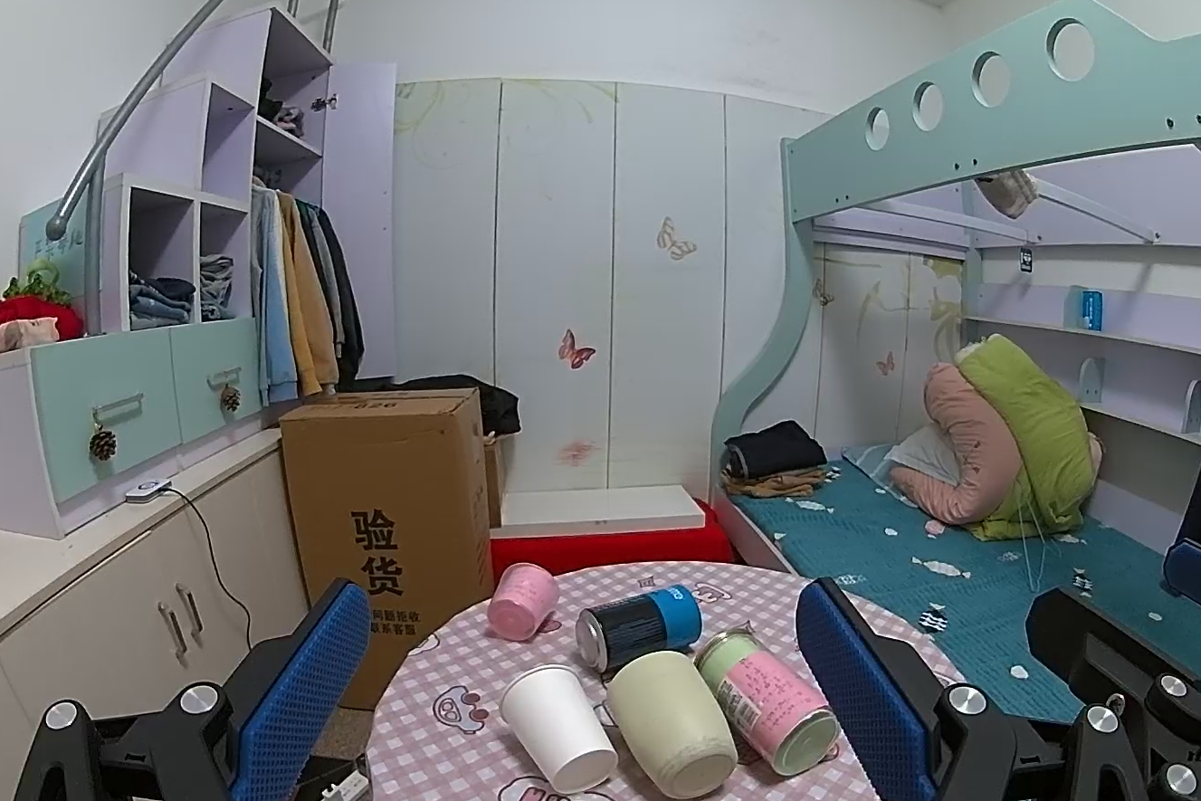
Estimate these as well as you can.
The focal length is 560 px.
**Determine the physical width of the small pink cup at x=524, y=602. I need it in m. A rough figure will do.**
0.06 m

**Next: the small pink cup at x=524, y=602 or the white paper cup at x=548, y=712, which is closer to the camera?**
the white paper cup

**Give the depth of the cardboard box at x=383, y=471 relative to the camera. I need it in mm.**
1183 mm

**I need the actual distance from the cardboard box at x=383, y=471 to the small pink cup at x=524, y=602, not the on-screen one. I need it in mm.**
737 mm

